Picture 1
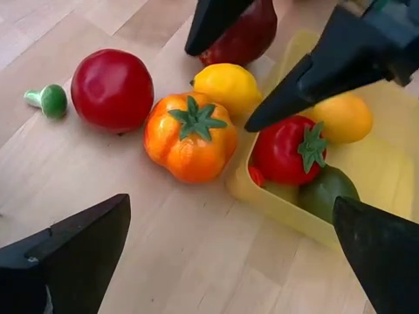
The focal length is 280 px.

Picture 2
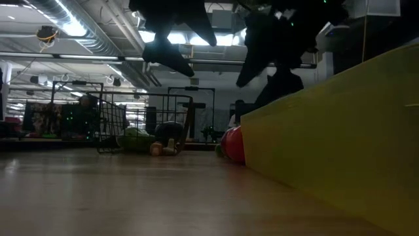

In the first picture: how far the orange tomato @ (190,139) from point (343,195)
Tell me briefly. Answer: approx 0.159 m
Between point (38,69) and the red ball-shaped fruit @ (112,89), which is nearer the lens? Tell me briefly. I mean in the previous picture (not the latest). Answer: It looks like the red ball-shaped fruit @ (112,89) is nearer.
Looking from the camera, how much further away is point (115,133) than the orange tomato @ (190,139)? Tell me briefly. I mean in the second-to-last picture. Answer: by 0.042 m
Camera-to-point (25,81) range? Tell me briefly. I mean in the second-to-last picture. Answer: Estimated at 0.251 m.
